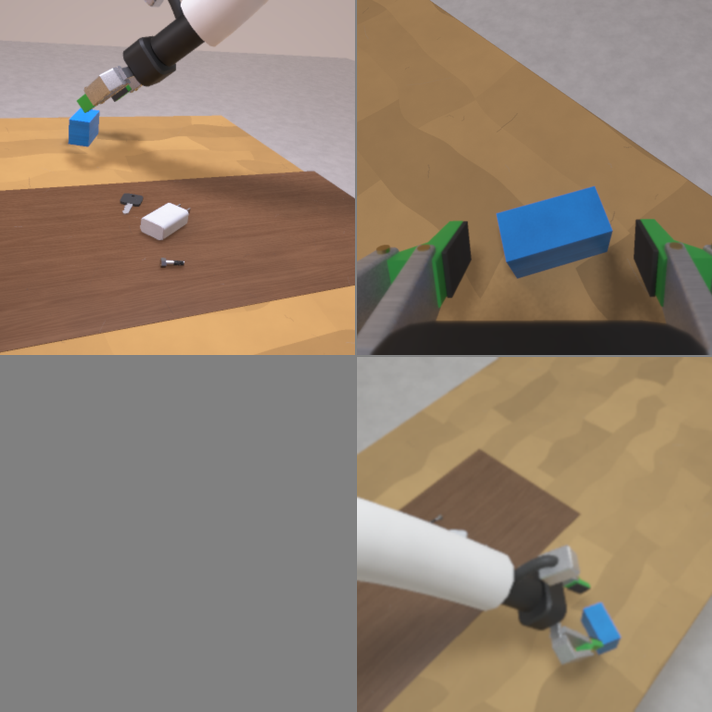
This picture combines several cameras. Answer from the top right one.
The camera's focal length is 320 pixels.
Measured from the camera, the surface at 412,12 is 0.37 m away.
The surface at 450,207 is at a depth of 0.24 m.
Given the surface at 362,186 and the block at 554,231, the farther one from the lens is the surface at 362,186.
